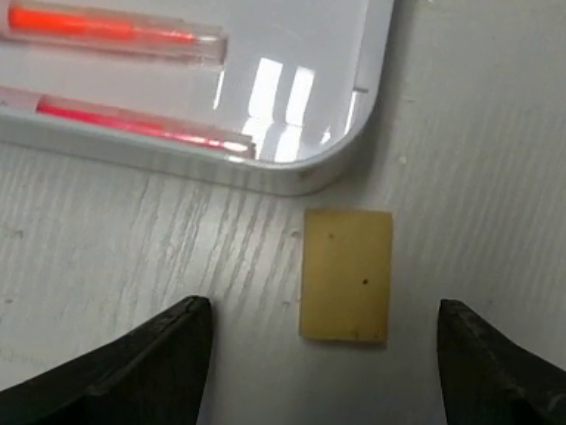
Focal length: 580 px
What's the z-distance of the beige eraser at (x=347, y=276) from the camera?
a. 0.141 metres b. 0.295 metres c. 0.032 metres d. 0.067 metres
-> a
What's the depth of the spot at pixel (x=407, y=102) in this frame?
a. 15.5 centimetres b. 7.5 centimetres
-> a
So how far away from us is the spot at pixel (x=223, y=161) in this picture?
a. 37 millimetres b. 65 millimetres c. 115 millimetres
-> c
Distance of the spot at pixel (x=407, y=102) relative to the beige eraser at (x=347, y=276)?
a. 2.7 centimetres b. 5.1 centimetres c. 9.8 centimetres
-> b
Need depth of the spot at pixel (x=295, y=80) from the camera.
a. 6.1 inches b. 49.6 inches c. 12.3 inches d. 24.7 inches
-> a
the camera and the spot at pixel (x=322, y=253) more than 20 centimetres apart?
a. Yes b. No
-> b
